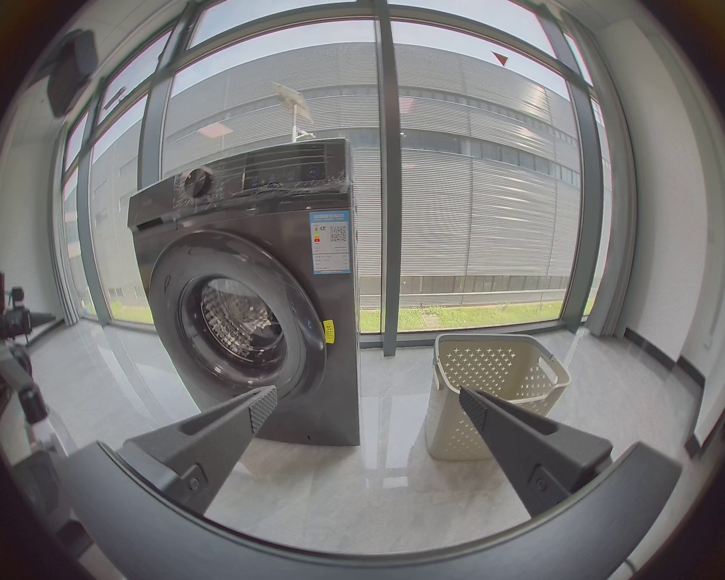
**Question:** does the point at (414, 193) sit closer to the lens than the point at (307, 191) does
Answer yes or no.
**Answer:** no

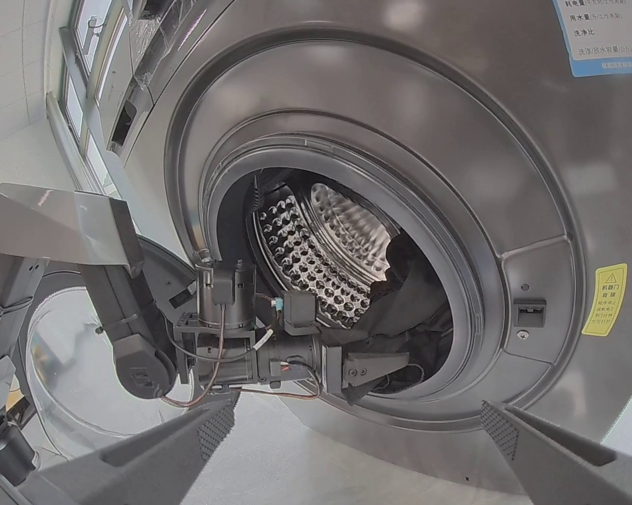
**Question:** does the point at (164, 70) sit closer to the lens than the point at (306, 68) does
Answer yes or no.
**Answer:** no

